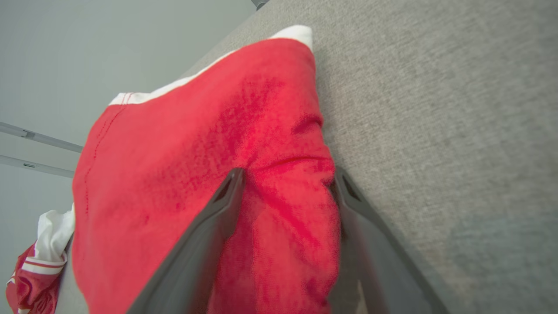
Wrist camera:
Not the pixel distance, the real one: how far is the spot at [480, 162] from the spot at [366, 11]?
10.5 cm

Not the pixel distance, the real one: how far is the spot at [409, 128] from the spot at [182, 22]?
59.5 cm

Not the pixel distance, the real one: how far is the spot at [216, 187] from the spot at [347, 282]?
7.1 cm

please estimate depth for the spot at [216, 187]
10.6 cm

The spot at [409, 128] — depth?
8.8 cm

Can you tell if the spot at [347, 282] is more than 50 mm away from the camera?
yes

